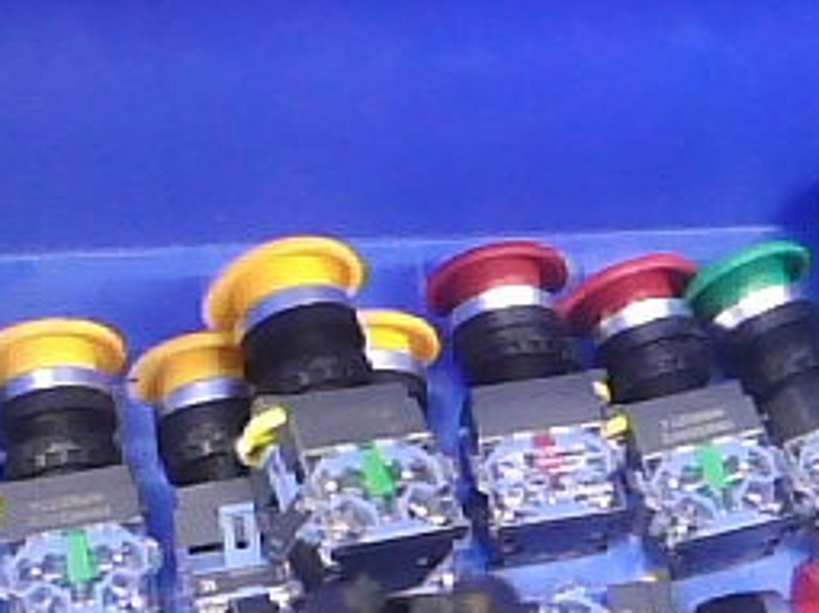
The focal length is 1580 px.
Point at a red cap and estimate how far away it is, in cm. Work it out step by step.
Pixel: (663, 274)
Opposite edges: (562, 312), (691, 263)
Size in the image = √((691 − 562)² + (312 − 263)²) = 138 px
Real size ≈ 3.5 cm
Depth = focal length × real size ÷ size in the image = 1580 × 3.5 ÷ 138 = 40.1 cm
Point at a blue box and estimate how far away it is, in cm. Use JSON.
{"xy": [33, 17], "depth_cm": 35.2}
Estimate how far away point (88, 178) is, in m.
0.399
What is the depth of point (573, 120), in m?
0.402
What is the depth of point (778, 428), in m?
0.387
